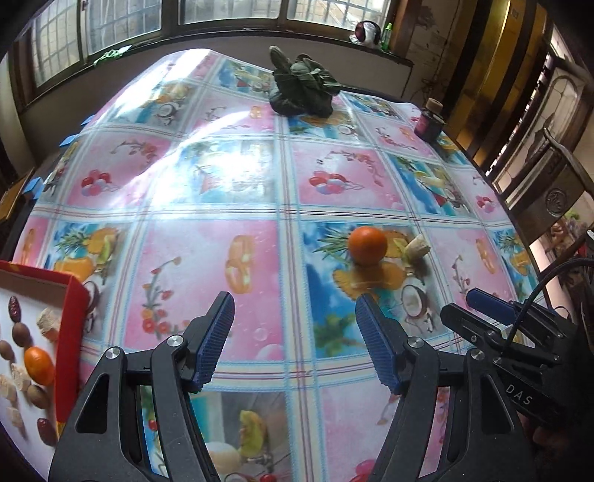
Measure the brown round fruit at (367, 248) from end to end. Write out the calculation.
True span ≈ 3.2 cm
Opposite edges: (367, 226), (367, 265)
Span in the image = 265 − 226 = 39 px
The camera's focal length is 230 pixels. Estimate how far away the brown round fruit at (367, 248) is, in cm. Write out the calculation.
Distance = focal length × true span ÷ span in the image = 230 × 3.2 ÷ 39 = 18.9 cm
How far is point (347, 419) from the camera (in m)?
0.122
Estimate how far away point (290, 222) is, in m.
0.214
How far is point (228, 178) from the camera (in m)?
0.239
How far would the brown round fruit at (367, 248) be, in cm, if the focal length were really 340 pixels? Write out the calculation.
Distance = focal length × true span ÷ span in the image = 340 × 3.2 ÷ 39 = 27.9 cm
